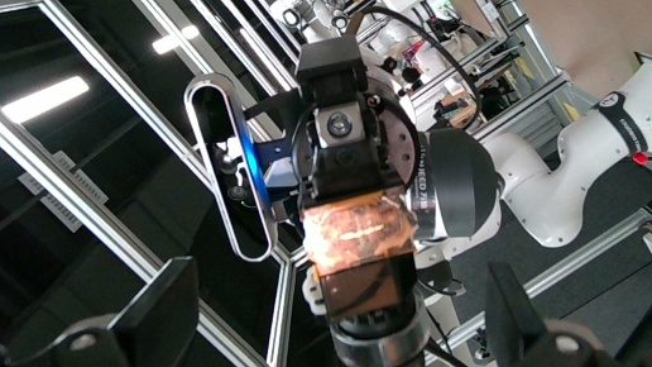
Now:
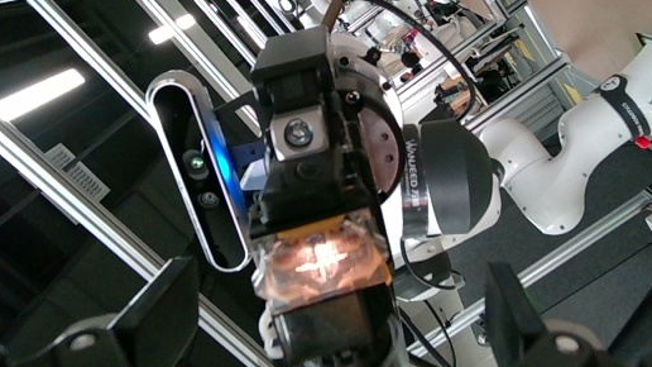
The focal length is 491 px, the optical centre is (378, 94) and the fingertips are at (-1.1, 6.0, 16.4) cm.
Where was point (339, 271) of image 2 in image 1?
[376, 240]
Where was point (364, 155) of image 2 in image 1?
[386, 149]
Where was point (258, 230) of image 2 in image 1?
[309, 203]
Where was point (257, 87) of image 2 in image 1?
[300, 86]
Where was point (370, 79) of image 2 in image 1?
[387, 85]
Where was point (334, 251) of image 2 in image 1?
[372, 222]
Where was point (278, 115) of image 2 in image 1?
[321, 109]
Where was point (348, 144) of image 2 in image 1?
[378, 138]
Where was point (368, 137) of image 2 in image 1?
[388, 136]
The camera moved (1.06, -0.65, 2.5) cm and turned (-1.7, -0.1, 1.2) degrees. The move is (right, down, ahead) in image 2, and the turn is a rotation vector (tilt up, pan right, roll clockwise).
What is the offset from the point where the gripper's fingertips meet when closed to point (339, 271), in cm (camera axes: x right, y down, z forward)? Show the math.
Match in image 1: (376, 240)
Lens distortion: small
Without the rotation = (376, 240) rotated by (1.7, 0.1, -1.2) degrees = (380, 224)
Disparity in y = 224 - 271 = -47 px
Pixels from centre = 224 - 94 = 130 px
Depth = (focal length · move down - pixels from centre · move ahead) / disparity = (491 · (-0.65) - 130 · 2.5) / (-47) = (-319.15 - 325) / (-47) = -644.15 / (-47) = 13.7 cm
Right of the camera = (x - centre x) · depth / focal length = (339 - 378) · 13.7 / 491 = -1.1 cm
Down from the camera = (y - centre y) · depth / focal length = (271 - 94) · 13.7 / 491 = 4.9 cm
From the fingertips = (right, down, depth) - fingertips = (-1.1, 4.9, 13.7) - (-1.1, 6.0, 16.4) = (0.0, -1.1, -2.7) cm
If I closed now, would that point be between the fingertips? maybe
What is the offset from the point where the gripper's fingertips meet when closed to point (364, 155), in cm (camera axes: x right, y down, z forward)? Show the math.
Match in image 1: (386, 149)
Lens distortion: small
Without the rotation = (386, 149) rotated by (1.7, 0.1, -1.2) degrees = (388, 134)
Disparity in x = 388 - 364 = 24 px
Pixels from centre = 388 - 378 = 10 px
Depth = (focal length · move right - pixels from centre · move ahead) / disparity = (491 · 1.06 - 10 · 2.5) / 24 = (520.46 - 25) / 24 = 495.46 / 24 = 20.6 cm
Right of the camera = (x - centre x) · depth / focal length = (364 - 378) · 20.6 / 491 = -0.6 cm
Down from the camera = (y - centre y) · depth / focal length = (155 - 94) · 20.6 / 491 = 2.6 cm
From the fingertips = (right, down, depth) - fingertips = (-0.6, 2.6, 20.6) - (-1.1, 6.0, 16.4) = (0.5, -3.4, 4.2) cm
If I closed now, would that point be between the fingertips? no
